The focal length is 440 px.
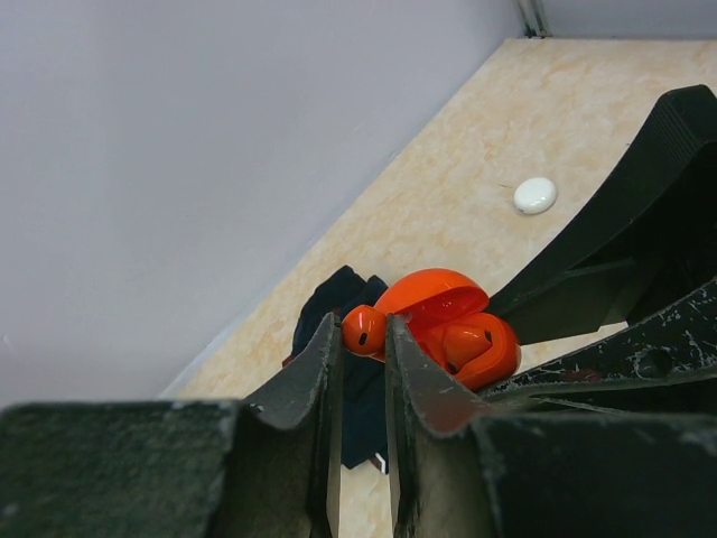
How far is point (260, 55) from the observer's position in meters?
0.603

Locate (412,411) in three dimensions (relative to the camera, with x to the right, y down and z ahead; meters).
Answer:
(0.008, 0.024, 0.073)

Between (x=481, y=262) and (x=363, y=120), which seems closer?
(x=481, y=262)

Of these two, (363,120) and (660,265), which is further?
(363,120)

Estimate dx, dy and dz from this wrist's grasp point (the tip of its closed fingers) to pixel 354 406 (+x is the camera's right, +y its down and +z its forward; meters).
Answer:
(-0.011, 0.126, 0.317)

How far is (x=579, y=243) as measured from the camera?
0.139 meters

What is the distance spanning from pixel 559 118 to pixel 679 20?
0.196 meters

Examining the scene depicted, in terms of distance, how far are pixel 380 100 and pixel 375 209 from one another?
180 mm

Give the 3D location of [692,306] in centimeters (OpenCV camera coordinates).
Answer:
(8.0, 0.9, 10.5)

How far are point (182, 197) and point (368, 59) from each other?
13.92 inches

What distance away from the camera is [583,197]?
502 mm

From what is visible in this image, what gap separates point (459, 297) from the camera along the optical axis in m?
0.147

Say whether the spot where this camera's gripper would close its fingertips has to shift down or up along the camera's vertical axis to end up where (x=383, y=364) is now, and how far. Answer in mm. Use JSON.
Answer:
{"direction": "down", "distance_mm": 83}

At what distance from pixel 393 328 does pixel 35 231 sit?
2.037 feet

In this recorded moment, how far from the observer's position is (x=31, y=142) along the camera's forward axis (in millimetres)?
522

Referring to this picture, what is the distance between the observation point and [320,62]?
2.121 feet

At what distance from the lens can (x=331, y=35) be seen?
2.089ft

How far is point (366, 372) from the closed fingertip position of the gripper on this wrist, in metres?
0.330

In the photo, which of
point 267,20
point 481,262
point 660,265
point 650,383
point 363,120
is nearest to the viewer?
point 650,383

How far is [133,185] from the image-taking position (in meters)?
0.598

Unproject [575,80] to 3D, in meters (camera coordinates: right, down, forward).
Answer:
(0.300, -0.270, 0.618)

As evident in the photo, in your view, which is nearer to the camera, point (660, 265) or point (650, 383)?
point (650, 383)

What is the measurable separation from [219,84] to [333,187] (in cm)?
24.0

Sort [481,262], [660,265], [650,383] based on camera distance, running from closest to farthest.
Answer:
[650,383], [660,265], [481,262]

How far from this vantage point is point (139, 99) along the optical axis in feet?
1.826

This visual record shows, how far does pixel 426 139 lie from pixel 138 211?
466mm

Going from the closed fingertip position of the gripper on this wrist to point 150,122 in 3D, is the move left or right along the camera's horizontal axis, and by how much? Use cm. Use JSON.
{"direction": "left", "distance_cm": 28.4}
